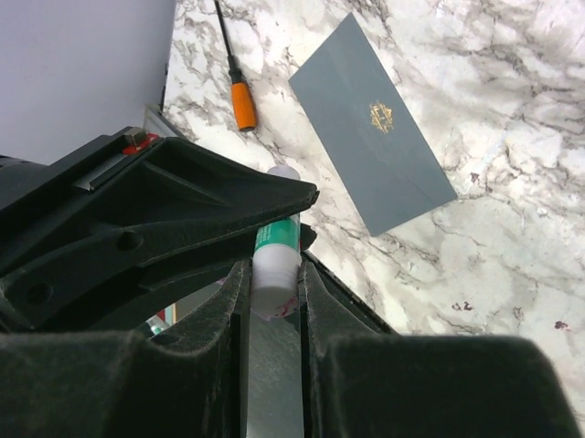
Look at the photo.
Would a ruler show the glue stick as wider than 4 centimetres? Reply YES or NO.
NO
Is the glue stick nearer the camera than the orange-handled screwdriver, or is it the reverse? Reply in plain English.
The nearer one is the glue stick.
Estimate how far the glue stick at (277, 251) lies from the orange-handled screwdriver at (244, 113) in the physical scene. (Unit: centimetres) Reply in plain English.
roughly 38.5 centimetres
